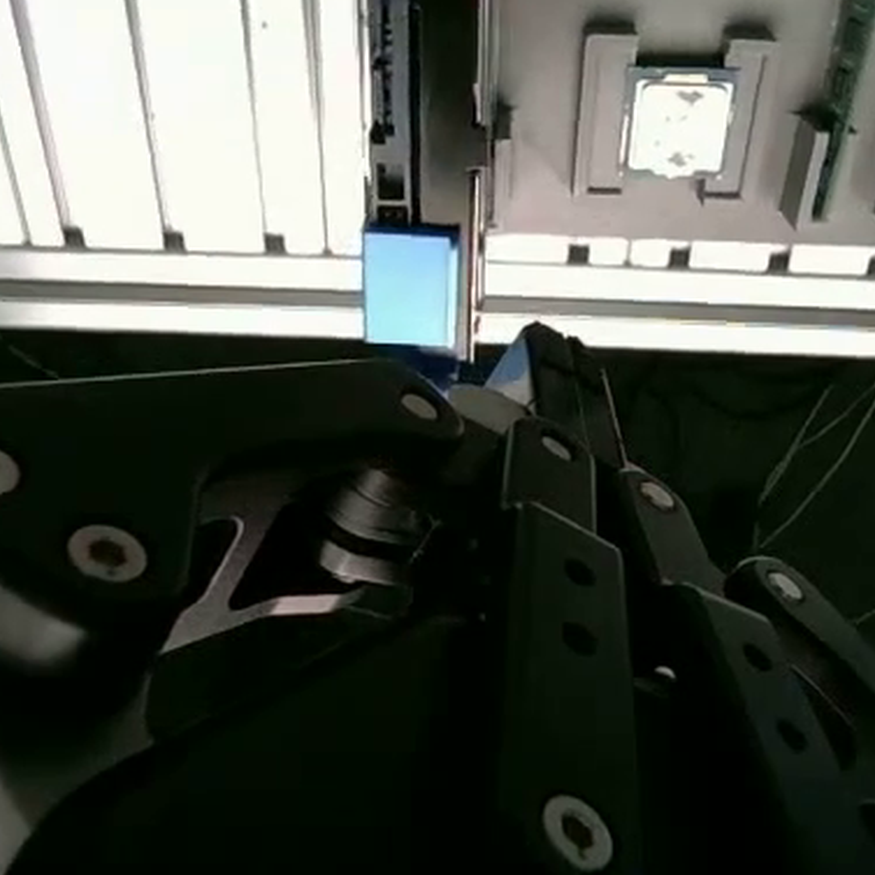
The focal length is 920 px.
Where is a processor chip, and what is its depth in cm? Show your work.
Pixel: (678, 117)
Edge pixels: (676, 178), (682, 71)
Apparent size = √((682 - 676)² + (178 - 71)²) = 107 px
Real size ≈ 3.5 cm
Depth = focal length × real size / apparent size = 920 × 3.5 / 107 = 30.1 cm
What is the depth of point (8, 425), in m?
0.08
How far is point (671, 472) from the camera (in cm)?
145.8
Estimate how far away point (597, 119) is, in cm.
31.7
